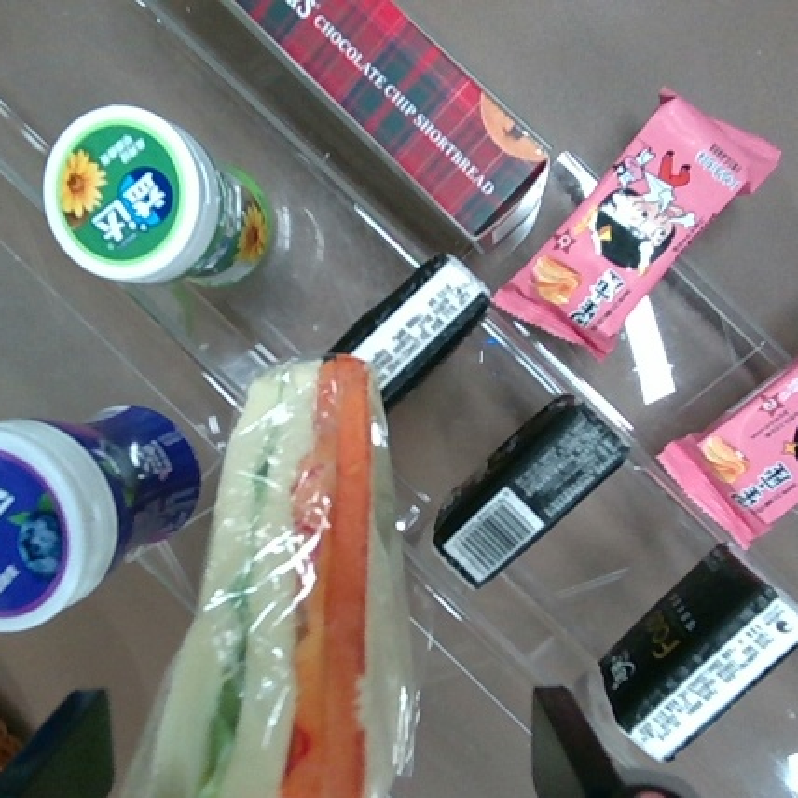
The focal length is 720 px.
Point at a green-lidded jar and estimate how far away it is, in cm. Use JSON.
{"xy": [144, 209], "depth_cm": 22.8}
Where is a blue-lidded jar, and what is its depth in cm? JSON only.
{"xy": [19, 511], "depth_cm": 18.1}
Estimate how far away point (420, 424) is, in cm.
39.5
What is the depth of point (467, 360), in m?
0.39
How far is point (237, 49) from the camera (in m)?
0.34
